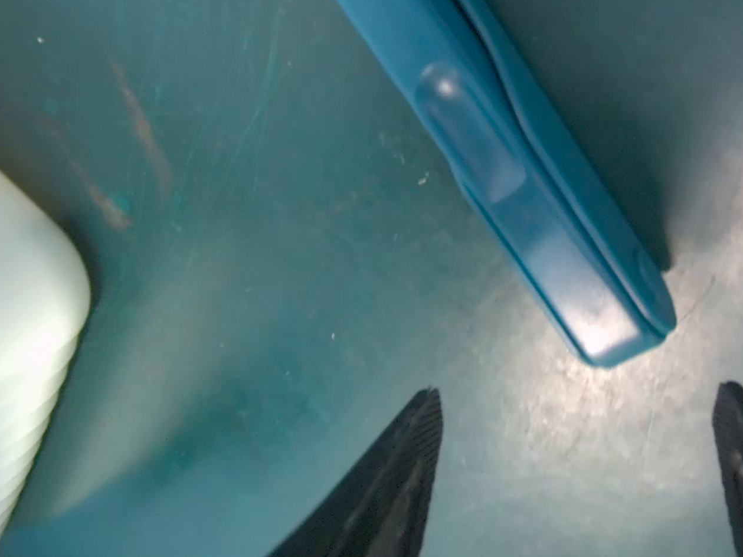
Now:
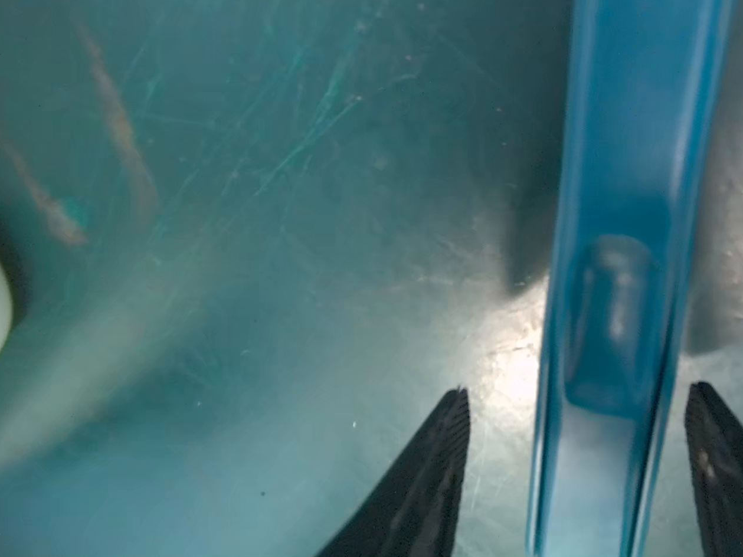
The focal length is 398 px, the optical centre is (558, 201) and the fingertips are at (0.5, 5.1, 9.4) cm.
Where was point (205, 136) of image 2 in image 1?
[196, 119]
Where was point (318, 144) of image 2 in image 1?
[269, 106]
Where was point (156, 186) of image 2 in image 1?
[170, 166]
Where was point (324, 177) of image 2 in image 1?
[277, 131]
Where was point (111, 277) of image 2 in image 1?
[149, 248]
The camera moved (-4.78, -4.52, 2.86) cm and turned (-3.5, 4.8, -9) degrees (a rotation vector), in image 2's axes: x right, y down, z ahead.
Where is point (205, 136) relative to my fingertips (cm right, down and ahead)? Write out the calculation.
In image 1: (196, 119)
Lens distortion: small
With the camera's turn undone = (196, 119) rotated by (3.5, -4.8, 9) degrees = (143, 20)
Disparity in y = 20 - 136 = -116 px
Pixels from centre = 20 - 201 = -181 px
Depth = (focal length · move down - pixels from centre · move ahead) / disparity = (398 · (-4.52) - (-181) · 2.86) / (-116) = (-1798.96 - (-517.66)) / (-116) = -1281.3 / (-116) = 11.0 cm
Right of the camera = (x - centre x) · depth / focal length = (205 - 558) · 11.0 / 398 = -9.8 cm
Down from the camera = (y - centre y) · depth / focal length = (136 - 201) · 11.0 / 398 = -1.8 cm
From the fingertips = (right, down, depth) - fingertips = (-9.8, -1.8, 11.0) - (0.5, 5.1, 9.4) = (-10.3, -6.9, 1.6) cm
Would the fingertips close on that exact spot? no
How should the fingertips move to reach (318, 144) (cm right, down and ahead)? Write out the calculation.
In image 1: (269, 106)
Lens distortion: small
With the camera's turn undone = (269, 106) rotated by (3.5, -4.8, 9) degrees = (230, 21)
Disparity in y = 21 - 144 = -123 px
Pixels from centre = 21 - 201 = -180 px
Depth = (focal length · move down - pixels from centre · move ahead) / disparity = (398 · (-4.52) - (-180) · 2.86) / (-123) = (-1798.96 - (-514.8)) / (-123) = -1284.16 / (-123) = 10.4 cm
Right of the camera = (x - centre x) · depth / focal length = (318 - 558) · 10.4 / 398 = -6.3 cm
Down from the camera = (y - centre y) · depth / focal length = (144 - 201) · 10.4 / 398 = -1.5 cm
From the fingertips = (right, down, depth) - fingertips = (-6.3, -1.5, 10.4) - (0.5, 5.1, 9.4) = (-6.8, -6.6, 1.0) cm
Would the fingertips close on that exact spot? no
